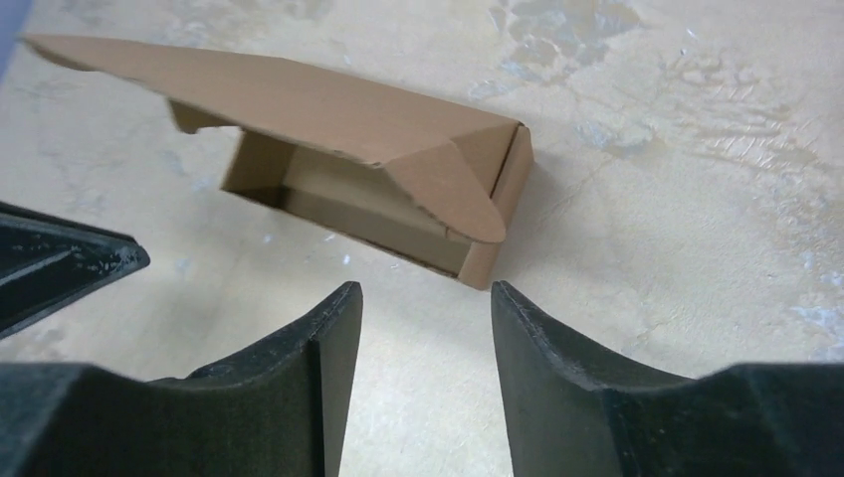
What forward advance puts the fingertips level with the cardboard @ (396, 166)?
0.7 cm
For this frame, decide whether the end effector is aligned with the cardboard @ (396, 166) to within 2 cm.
Nope
